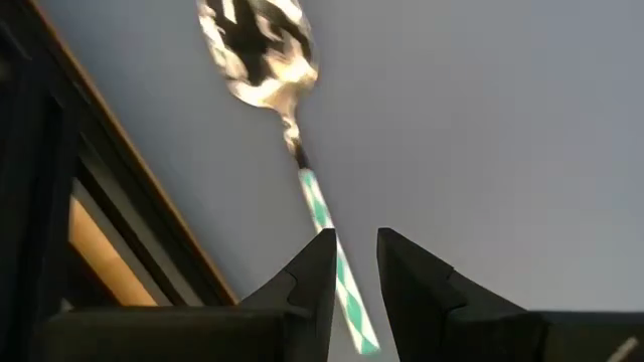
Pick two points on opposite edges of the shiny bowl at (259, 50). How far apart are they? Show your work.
Physical span ~ 3.7 cm
Edges: (213, 59), (314, 59)
Span in the image = 314 - 213 = 101 px
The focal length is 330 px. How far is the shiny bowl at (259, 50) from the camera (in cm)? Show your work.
Distance from the camera = focal length * physical span / span in the image = 330 * 3.7 / 101 = 12.1 cm
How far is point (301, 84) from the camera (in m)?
0.125
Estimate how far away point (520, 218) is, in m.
0.147
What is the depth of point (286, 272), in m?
0.073
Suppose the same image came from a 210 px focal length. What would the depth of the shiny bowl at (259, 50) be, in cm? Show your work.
Distance from the camera = focal length * physical span / span in the image = 210 * 3.7 / 101 = 7.7 cm
